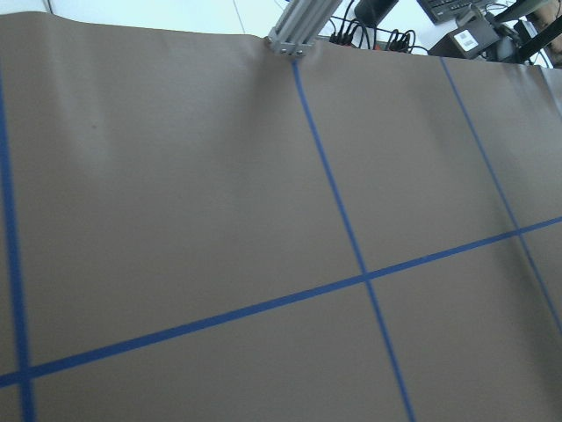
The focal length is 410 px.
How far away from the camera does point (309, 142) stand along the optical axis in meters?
0.603

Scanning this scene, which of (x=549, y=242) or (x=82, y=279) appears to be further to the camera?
(x=549, y=242)

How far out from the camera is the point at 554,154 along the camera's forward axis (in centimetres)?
94.4

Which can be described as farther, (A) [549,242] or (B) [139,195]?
(A) [549,242]

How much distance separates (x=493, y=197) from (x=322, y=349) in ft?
1.606

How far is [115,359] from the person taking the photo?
0.388 m

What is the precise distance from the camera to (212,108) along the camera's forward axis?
21.43 inches

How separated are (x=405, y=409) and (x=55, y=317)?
42.0cm

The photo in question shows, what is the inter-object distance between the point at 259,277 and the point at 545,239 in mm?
632

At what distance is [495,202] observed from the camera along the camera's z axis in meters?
0.768

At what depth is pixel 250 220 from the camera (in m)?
0.510

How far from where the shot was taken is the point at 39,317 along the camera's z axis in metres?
0.372

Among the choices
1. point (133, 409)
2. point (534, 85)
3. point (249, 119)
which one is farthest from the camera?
point (534, 85)

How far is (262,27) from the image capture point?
803 millimetres

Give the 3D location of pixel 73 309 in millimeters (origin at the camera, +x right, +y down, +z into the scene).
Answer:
(-198, 91, 387)

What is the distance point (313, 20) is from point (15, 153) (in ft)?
1.397

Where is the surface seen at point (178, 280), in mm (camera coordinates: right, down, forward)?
(-111, 73, 443)

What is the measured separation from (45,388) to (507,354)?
632 mm

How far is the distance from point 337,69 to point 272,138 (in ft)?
0.696

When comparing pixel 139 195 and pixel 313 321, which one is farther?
pixel 313 321

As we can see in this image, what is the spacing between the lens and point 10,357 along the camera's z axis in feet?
1.154

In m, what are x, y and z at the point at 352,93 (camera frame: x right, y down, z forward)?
(0.121, -0.201, 0.689)

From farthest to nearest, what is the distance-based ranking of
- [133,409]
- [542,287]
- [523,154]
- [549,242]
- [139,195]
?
1. [523,154]
2. [549,242]
3. [542,287]
4. [139,195]
5. [133,409]
